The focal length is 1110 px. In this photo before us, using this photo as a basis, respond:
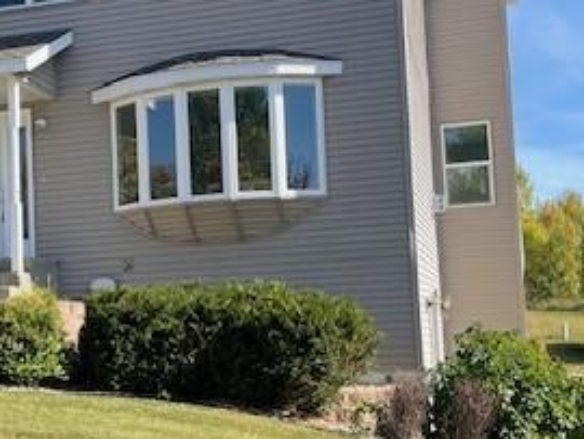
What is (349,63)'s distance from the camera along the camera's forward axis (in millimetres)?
14006

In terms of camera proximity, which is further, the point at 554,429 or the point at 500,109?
the point at 500,109

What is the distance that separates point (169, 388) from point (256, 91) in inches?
177

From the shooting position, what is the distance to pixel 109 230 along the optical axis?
14476mm

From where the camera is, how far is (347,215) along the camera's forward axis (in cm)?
1383

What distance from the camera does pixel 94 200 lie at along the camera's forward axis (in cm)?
1455

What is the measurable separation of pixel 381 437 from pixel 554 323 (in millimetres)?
32767

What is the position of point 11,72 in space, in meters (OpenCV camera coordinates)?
(-3.44, -1.82, 13.47)

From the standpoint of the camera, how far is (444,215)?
1771 centimetres

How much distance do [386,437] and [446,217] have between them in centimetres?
742

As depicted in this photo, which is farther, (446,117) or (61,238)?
(446,117)

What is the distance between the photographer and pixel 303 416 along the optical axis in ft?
35.5

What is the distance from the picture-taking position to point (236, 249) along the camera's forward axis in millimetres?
14059

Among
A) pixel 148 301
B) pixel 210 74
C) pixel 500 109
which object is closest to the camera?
pixel 148 301

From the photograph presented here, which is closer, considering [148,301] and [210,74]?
[148,301]

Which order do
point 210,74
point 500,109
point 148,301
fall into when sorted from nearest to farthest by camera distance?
1. point 148,301
2. point 210,74
3. point 500,109

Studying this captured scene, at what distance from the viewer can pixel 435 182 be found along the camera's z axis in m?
17.4

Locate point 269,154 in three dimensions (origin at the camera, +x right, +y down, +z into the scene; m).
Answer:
(-0.29, -0.79, 13.71)

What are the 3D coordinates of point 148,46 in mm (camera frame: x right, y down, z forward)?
(-1901, -2284, 14651)

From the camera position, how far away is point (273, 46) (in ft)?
46.8

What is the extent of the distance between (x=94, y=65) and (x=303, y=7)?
114 inches

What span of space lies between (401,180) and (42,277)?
4704 millimetres

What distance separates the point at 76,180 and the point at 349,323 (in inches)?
207
